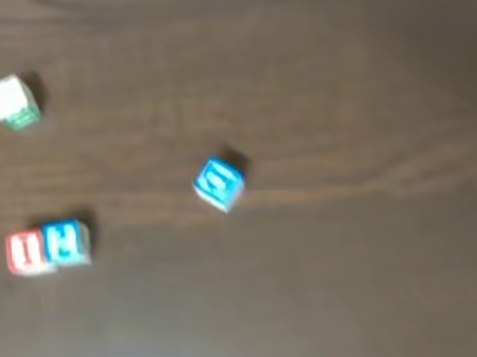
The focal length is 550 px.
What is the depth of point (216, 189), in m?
0.453
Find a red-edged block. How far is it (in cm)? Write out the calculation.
Position in the image: (27, 260)
Edge pixels: (24, 232), (32, 275)
Span in the image = √((32 − 24)² + (275 − 232)²) = 44 px
Real span ≈ 3.7 cm
Depth = focal length × real span / span in the image = 550 × 3.7 / 44 = 46.2 cm
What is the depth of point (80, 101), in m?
0.508
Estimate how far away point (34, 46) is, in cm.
52.2
